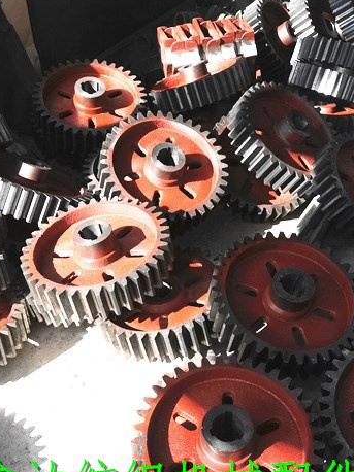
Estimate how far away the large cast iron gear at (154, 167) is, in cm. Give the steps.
Opposite edges: (97, 167), (227, 167)
True span ≈ 22.8 cm
Span in pixels = 227 - 97 = 130 px
Focal length ≈ 640 px
Distance from the camera = focal length * true span / span in pixels = 640 * 22.8 / 130 = 112.2 cm
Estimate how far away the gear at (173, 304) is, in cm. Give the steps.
Opposite edges: (99, 325), (211, 325)
True span ≈ 17.5 cm
Span in pixels = 211 - 99 = 112 px
Distance from the camera = focal length * true span / span in pixels = 640 * 17.5 / 112 = 100.0 cm
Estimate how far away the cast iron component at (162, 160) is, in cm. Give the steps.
Opposite edges: (97, 166), (227, 166)
True span ≈ 22.7 cm
Span in pixels = 227 - 97 = 130 px
Distance from the camera = focal length * true span / span in pixels = 640 * 22.7 / 130 = 111.8 cm
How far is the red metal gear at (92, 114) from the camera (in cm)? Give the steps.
Opposite edges: (42, 146), (129, 71)
True span ≈ 23.5 cm
Span in pixels = sqrt((129 - 42)^2 + (146 - 71)^2) = 115 px
Distance from the camera = focal length * true span / span in pixels = 640 * 23.5 / 115 = 130.8 cm
